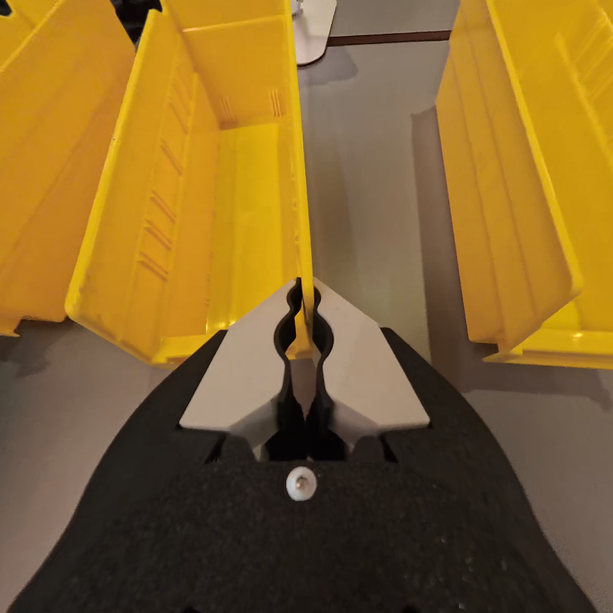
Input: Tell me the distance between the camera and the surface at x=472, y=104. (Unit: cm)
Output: 18.5 cm
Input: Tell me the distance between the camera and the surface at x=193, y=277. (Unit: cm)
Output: 19.2 cm
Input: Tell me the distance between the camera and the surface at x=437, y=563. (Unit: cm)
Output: 4.0 cm
